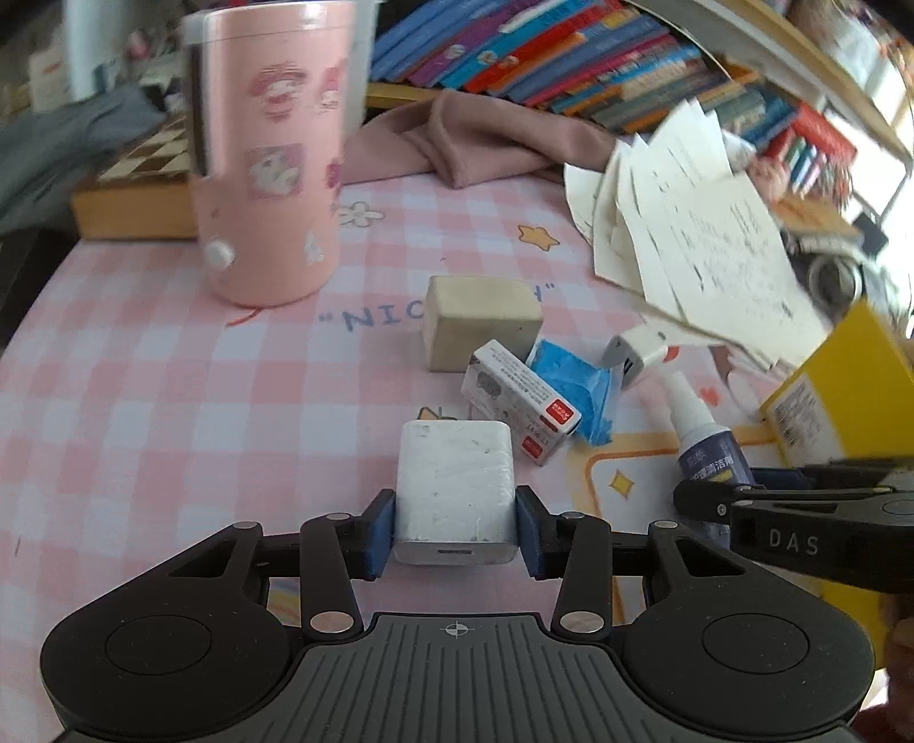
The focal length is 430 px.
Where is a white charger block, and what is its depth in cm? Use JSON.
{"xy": [455, 480], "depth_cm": 13.9}
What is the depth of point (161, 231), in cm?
23.1
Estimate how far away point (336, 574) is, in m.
0.07
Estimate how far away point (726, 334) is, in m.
0.30
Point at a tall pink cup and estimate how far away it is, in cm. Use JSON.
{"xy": [266, 155], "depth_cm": 15.1}
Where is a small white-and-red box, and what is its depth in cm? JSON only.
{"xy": [523, 403], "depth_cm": 18.2}
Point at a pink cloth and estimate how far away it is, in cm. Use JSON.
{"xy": [474, 135], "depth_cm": 35.7}
